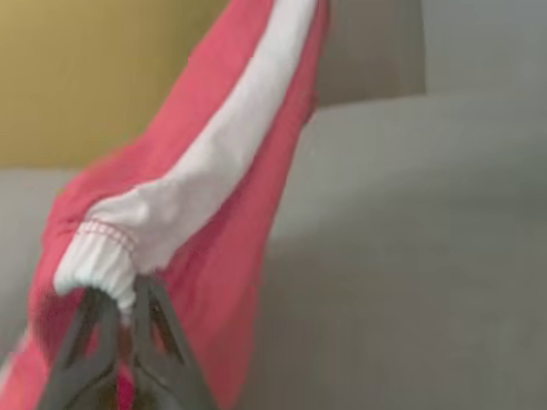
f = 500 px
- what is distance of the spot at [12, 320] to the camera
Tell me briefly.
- Maybe 43.4 centimeters.
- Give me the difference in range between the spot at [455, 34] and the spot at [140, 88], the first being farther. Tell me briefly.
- By about 38.9 centimeters.
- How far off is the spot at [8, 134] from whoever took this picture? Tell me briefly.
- Depth: 83.5 centimeters.
